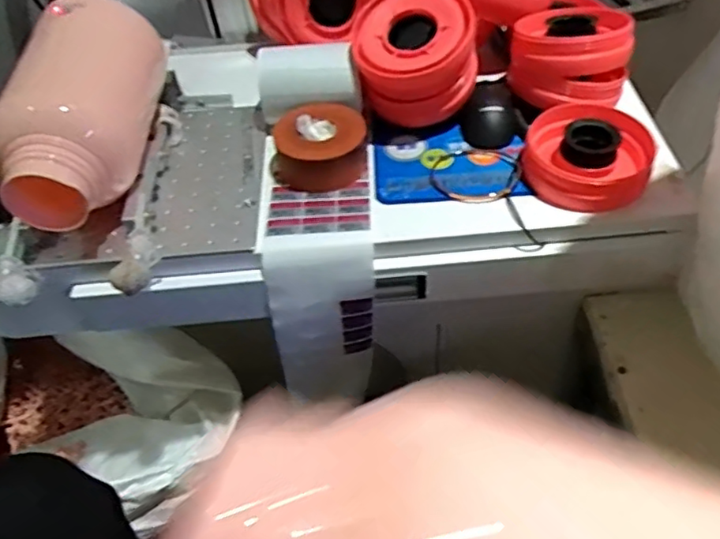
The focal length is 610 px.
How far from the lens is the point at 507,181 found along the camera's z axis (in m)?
0.627

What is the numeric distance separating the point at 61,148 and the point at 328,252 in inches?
9.58

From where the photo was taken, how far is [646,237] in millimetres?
603

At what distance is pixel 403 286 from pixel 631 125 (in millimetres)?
280

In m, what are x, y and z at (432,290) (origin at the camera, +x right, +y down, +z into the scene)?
(0.075, 0.022, 0.627)

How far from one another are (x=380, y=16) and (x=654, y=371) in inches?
18.41

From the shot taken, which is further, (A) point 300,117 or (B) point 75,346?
(B) point 75,346

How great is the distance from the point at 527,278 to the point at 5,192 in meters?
0.478

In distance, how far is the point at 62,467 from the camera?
23.85 inches

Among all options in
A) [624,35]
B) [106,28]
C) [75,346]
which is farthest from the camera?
[75,346]

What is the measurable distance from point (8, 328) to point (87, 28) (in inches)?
11.74

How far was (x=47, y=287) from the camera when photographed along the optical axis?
0.594 metres

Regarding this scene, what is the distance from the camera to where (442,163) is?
650 mm

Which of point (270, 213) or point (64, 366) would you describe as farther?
point (64, 366)

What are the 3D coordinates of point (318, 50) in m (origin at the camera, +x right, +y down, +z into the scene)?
(-0.044, -0.236, 0.673)

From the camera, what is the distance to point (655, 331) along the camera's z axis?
2.073 feet

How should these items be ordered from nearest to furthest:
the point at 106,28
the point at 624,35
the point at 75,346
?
1. the point at 106,28
2. the point at 624,35
3. the point at 75,346

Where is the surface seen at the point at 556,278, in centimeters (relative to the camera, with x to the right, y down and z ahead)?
(20.6, 0.9, 62.8)

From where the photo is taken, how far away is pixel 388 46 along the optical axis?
0.636 metres

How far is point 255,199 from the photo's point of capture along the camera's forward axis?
635 mm

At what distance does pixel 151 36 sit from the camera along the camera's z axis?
619 millimetres

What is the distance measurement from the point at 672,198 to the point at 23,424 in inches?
40.36

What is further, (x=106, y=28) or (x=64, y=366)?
(x=64, y=366)
